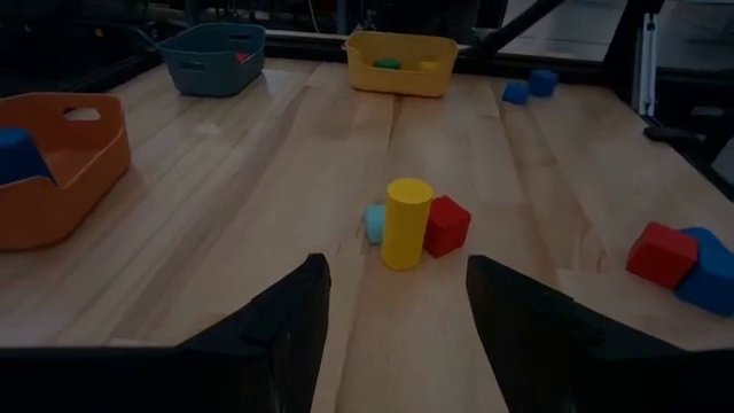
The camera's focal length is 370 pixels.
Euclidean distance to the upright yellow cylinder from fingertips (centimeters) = 12.6
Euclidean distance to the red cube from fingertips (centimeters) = 15.2
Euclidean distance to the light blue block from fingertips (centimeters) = 16.8
